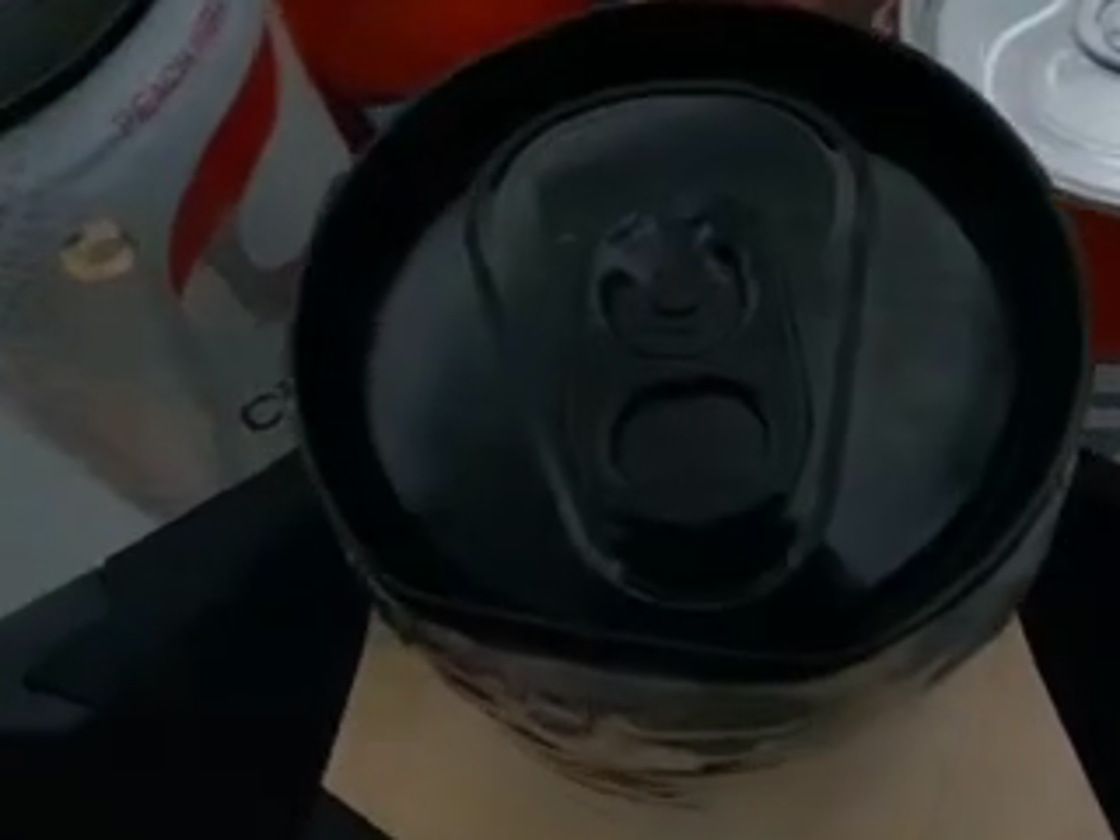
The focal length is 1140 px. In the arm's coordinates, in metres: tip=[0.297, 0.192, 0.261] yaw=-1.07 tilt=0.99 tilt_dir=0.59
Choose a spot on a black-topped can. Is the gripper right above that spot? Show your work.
Black-topped can: at (680, 386)
Spot straight below the gripper: (704, 488)
Offset right in the image ≈ 0.000 m
Offset up in the image ≈ -0.007 m (measured parallel to the ground, though from here the point appears above the landing spot)
Image right, in the arm's axes = (cos(yaw), sin(yaw)) = (cos(-1.07), sin(-1.07)) = (0.480, -0.877)
Image up, in the arm's axes = (-sin(yaw), cos(yaw)) = (0.877, 0.480)
Move = offset right · image right + offset up · image up = 0.000 · (0.480, -0.877) + (-0.007) · (0.877, 0.480) = (-0.006, -0.003) m
Goal = tip + move = (0.297, 0.192) + (-0.006, -0.003) = (0.291, 0.189) m
Distance to move = √((-0.006)² + (-0.003)²) = 0.007 m
Lined up (within 0.02 m)? 0.007 < 0.02, so yes
